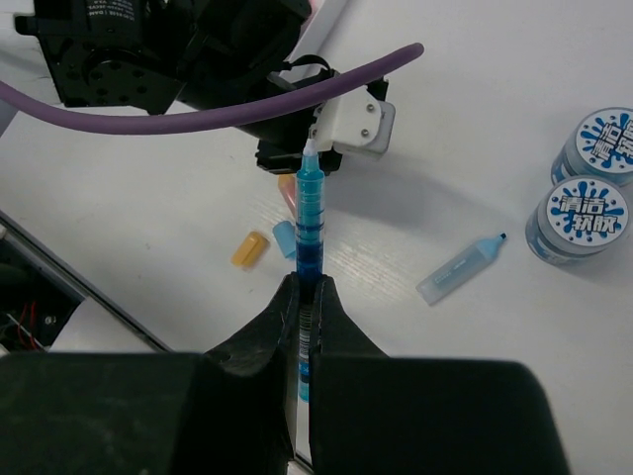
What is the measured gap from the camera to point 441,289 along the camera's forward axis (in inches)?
15.31

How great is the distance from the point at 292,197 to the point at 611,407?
0.364 metres

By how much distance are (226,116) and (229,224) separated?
0.302 meters

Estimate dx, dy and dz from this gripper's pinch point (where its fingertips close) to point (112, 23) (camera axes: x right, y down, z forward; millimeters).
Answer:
(-113, -137, 64)

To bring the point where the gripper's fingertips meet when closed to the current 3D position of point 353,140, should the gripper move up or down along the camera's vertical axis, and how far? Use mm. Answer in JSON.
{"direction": "up", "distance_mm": 89}

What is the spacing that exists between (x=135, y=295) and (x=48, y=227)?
19.8 centimetres

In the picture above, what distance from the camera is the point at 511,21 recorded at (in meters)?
0.444

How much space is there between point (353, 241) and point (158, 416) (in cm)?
40.2

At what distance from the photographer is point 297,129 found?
332 millimetres

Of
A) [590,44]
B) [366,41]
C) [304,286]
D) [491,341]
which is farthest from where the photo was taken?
[366,41]

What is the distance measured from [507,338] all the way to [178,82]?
13.87 inches

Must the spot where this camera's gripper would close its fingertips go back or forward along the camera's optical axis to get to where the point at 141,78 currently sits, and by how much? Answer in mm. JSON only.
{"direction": "forward", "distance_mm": 90}

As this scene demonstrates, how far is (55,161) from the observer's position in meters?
0.593

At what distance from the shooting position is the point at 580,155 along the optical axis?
32.3 centimetres

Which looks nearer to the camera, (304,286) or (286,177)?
(304,286)

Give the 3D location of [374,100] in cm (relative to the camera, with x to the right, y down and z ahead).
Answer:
(3.6, -9.8, 28.2)

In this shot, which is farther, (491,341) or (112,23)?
(491,341)

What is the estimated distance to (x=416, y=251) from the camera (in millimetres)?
409

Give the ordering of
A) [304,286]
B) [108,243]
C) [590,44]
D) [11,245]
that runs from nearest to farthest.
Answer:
[304,286] → [590,44] → [108,243] → [11,245]

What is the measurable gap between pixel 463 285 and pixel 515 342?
0.230 ft

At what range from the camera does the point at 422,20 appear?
477 mm

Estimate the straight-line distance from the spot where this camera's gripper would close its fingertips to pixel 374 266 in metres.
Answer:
0.275

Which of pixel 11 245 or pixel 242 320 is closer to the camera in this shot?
pixel 242 320

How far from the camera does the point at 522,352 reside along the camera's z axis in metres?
0.359

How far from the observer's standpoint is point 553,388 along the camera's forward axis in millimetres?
345

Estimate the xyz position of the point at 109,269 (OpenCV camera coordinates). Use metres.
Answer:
(-0.289, 0.047, 0.516)

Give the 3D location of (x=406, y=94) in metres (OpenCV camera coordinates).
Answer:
(0.097, -0.166, 0.458)
